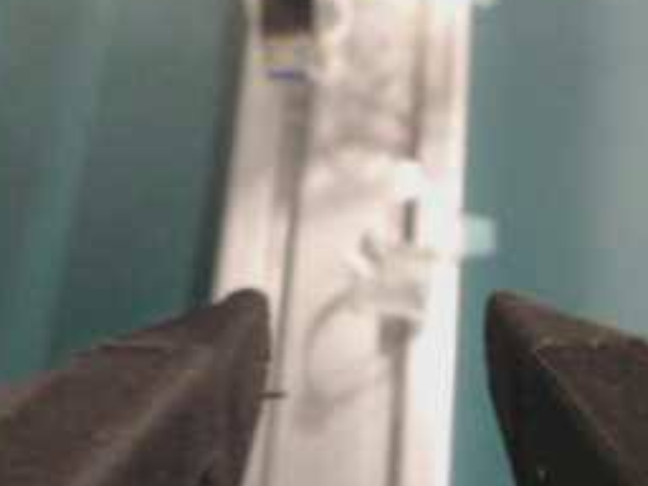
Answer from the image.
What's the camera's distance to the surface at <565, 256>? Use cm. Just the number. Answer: 43.5
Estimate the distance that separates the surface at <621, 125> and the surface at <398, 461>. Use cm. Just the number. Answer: 13.5
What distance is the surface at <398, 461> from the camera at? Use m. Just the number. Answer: 0.380
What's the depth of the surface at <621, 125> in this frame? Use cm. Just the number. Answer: 45.9
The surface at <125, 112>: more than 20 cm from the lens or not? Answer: yep
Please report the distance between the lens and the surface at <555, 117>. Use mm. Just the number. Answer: 461
